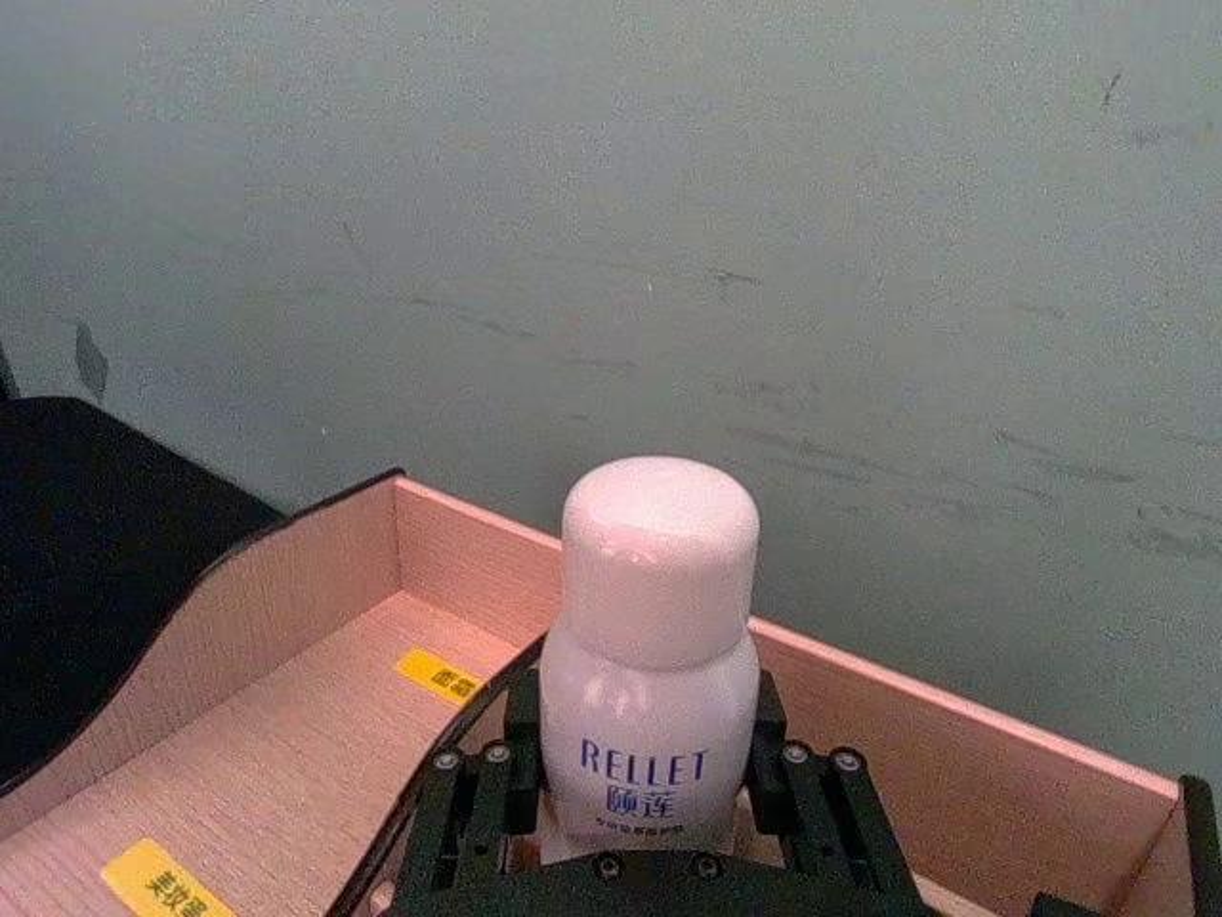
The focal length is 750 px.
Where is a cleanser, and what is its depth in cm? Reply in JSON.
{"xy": [650, 650], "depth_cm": 12.0}
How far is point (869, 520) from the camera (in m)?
0.28
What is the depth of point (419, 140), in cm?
34.9
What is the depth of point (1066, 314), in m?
0.22
